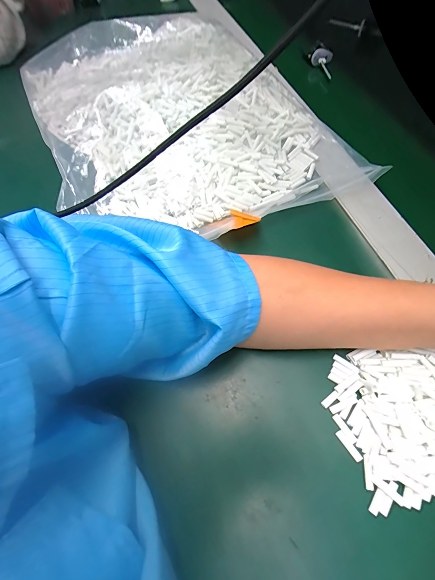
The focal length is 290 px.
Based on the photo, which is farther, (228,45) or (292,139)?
(228,45)

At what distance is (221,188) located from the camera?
0.330m

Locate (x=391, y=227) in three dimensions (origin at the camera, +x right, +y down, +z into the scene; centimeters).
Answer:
(18.3, -6.6, 30.0)

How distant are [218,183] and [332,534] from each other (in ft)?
1.089

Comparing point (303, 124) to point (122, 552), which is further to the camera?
point (303, 124)

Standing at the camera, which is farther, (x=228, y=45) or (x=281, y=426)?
(x=228, y=45)

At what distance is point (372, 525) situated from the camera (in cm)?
19.5

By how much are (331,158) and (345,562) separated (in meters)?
0.382

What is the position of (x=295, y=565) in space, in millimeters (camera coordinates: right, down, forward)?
(52, 185, 192)

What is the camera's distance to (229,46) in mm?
431

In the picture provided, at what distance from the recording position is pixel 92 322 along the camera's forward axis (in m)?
0.147

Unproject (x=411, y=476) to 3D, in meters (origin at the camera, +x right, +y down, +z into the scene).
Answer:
(0.139, 0.133, 0.204)

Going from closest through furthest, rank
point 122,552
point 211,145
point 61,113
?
point 122,552 → point 211,145 → point 61,113

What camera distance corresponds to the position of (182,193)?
0.325m

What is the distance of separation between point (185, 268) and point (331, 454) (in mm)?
180

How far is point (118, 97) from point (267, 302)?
0.352 m

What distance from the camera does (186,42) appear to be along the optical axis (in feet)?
1.417

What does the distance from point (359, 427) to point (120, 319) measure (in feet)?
0.647

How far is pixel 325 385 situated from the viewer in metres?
0.239

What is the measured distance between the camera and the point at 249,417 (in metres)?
0.236

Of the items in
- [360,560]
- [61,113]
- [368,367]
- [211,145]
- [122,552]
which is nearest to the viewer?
[122,552]

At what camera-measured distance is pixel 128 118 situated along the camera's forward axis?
37.6 centimetres

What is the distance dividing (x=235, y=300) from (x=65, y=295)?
104mm
